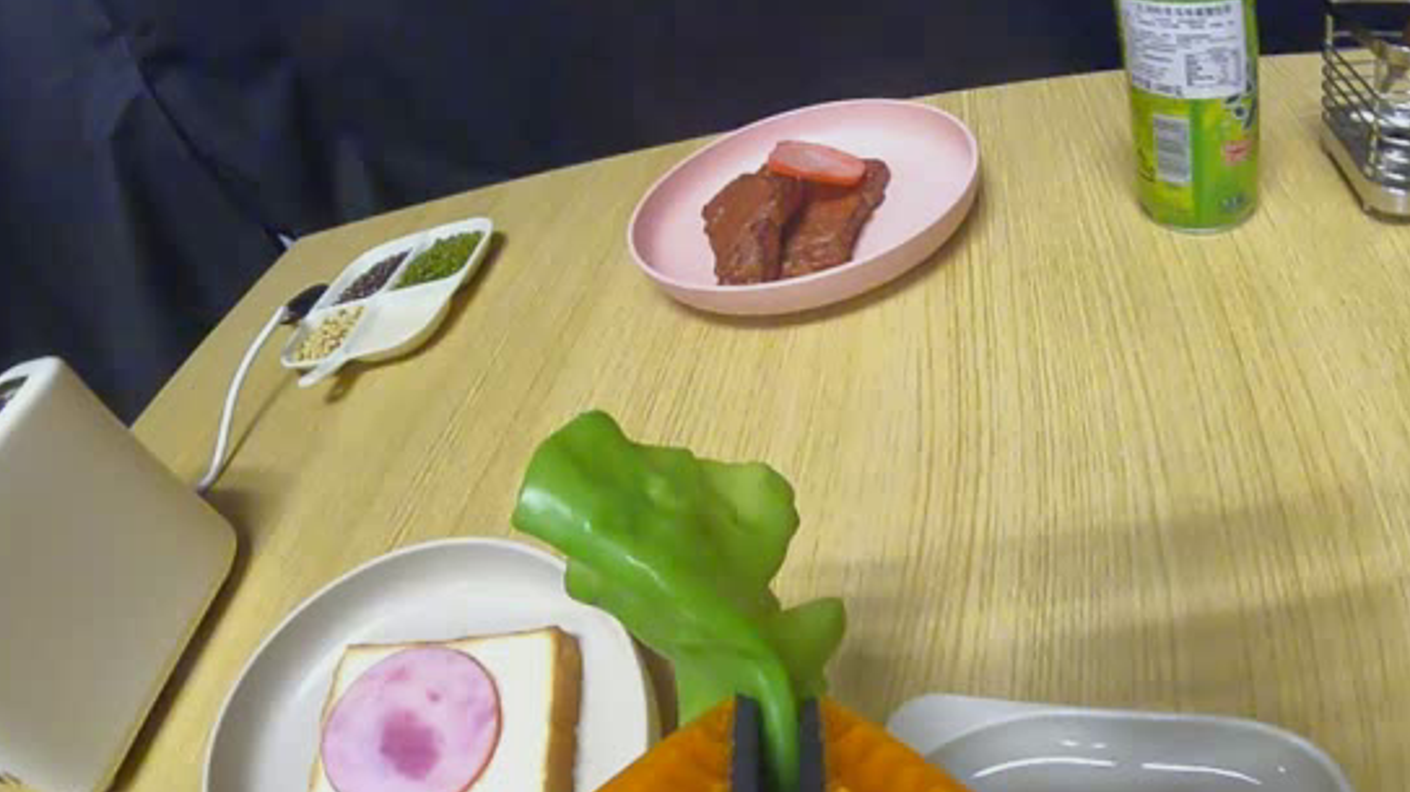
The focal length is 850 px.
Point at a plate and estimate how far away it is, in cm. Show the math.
Location: (915, 136)
Edge pixels: (639, 264), (977, 152)
Apparent size = √((977 − 639)² + (264 − 152)²) = 356 px
True size ≈ 20.7 cm
Distance = focal length × true size ÷ apparent size = 850 × 20.7 ÷ 356 = 49.4 cm
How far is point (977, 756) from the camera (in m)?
0.21
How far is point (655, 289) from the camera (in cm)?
48.7
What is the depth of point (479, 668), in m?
0.26
